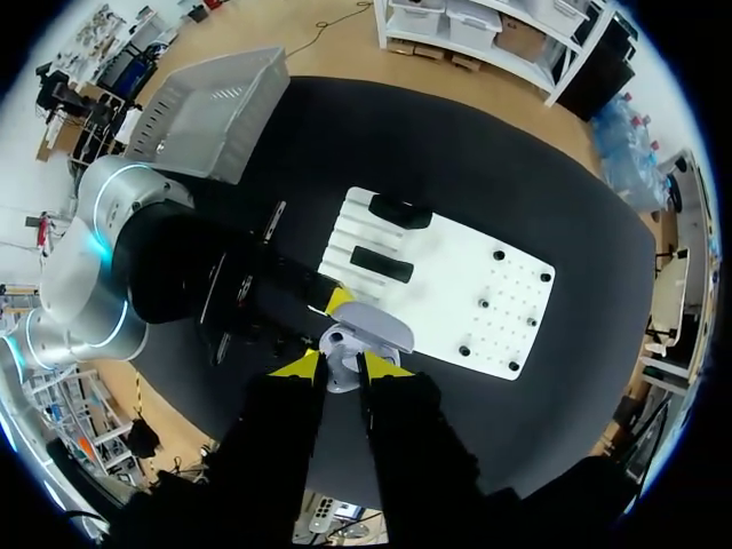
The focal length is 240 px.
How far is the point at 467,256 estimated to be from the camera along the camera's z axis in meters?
0.259

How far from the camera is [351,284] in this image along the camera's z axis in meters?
0.279

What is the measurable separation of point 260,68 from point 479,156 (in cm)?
38.0

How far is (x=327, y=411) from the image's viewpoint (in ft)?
0.934

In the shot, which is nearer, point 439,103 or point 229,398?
point 439,103

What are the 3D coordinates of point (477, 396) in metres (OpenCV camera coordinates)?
(0.166, 0.170, 0.253)

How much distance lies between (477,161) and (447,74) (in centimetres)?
131.1

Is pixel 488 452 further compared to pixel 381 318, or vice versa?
pixel 488 452

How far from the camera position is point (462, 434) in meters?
0.252

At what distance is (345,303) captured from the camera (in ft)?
0.435

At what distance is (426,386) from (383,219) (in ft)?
0.662

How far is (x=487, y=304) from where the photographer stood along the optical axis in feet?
0.794

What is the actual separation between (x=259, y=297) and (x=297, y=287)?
0.180 m

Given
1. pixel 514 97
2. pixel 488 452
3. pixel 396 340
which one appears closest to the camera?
pixel 396 340

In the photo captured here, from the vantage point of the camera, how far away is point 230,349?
1.006 feet

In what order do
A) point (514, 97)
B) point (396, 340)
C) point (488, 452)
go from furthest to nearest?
1. point (514, 97)
2. point (488, 452)
3. point (396, 340)

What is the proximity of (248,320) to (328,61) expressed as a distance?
1675 mm

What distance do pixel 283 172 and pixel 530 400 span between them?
48.4 centimetres

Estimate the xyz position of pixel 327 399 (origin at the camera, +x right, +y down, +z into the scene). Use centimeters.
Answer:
(-3.1, 17.7, 28.6)

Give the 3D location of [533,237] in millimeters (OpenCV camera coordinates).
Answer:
(239, -38, 249)

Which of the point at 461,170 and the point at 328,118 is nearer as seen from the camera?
the point at 461,170

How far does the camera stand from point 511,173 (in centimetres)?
25.7

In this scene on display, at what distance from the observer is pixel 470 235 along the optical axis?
0.260 metres
